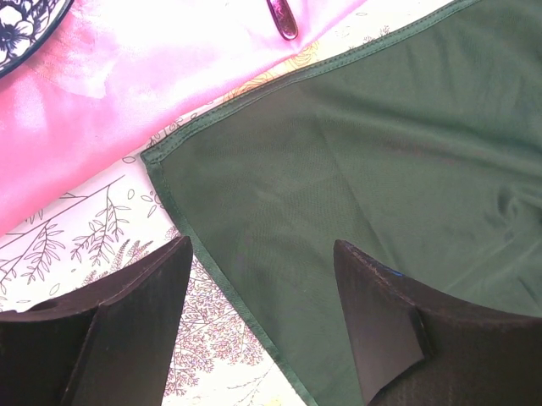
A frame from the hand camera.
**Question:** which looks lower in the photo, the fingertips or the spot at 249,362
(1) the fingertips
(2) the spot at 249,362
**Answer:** 2

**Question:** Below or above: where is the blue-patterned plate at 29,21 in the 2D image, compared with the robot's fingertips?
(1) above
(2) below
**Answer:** 1

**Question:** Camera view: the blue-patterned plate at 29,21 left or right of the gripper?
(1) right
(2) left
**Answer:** 2

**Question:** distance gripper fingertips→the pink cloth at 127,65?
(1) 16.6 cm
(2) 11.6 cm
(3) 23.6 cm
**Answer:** 2

